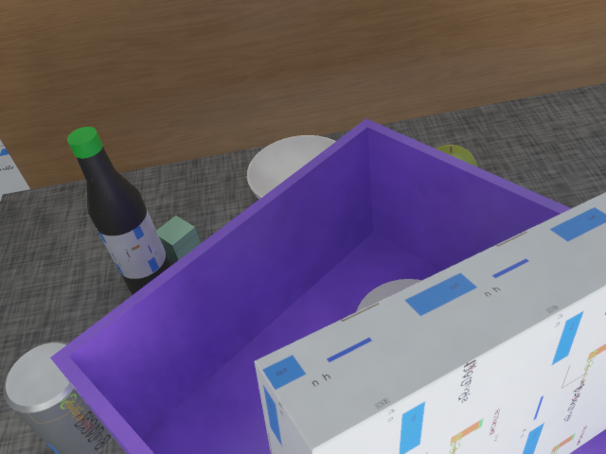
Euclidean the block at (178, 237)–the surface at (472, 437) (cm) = 50.0
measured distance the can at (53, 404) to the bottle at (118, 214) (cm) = 20.7
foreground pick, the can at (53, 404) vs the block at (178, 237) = can
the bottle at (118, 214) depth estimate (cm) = 64.2
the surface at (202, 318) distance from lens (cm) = 59.0
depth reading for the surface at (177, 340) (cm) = 57.8
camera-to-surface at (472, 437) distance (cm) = 33.8
